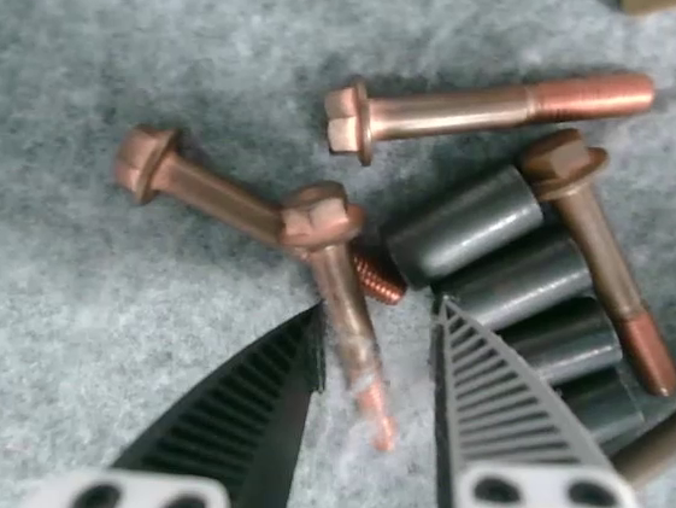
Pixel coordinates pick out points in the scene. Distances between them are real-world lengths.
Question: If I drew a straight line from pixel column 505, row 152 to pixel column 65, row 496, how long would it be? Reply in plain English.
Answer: Straight-line distance, pixel column 505, row 152 to pixel column 65, row 496: 10.9 cm.

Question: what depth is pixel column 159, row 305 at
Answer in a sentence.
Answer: From the viewpoint of this photo, pixel column 159, row 305 is 13.7 cm away.

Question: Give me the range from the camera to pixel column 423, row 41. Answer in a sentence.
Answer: Pixel column 423, row 41 lies at roughly 12.3 cm from the camera.

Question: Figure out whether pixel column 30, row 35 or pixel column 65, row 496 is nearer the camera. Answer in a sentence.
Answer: When pixel column 65, row 496 and pixel column 30, row 35 are compared by distance to the camera, the closer is pixel column 65, row 496.

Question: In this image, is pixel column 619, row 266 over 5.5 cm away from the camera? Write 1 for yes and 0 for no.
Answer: 1

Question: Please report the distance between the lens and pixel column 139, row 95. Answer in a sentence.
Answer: The camera sees pixel column 139, row 95 at a depth of 12.6 cm.

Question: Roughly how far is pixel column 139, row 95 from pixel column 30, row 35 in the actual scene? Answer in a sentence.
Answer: As the crow flies, pixel column 139, row 95 to pixel column 30, row 35 is 2.7 cm.

